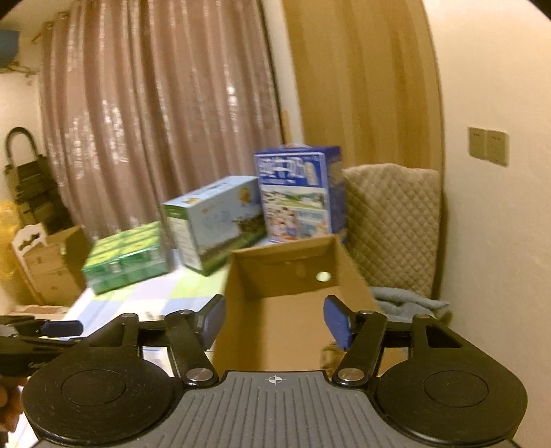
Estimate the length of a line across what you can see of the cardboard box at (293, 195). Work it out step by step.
Physical size ~ 23.8 cm
Endpoints: (262, 197), (345, 193)
Size in the image = sqrt((345 - 262)**2 + (197 - 193)**2) = 83 px
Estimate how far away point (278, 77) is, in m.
1.234
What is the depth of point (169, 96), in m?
1.343
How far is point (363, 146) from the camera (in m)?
0.724
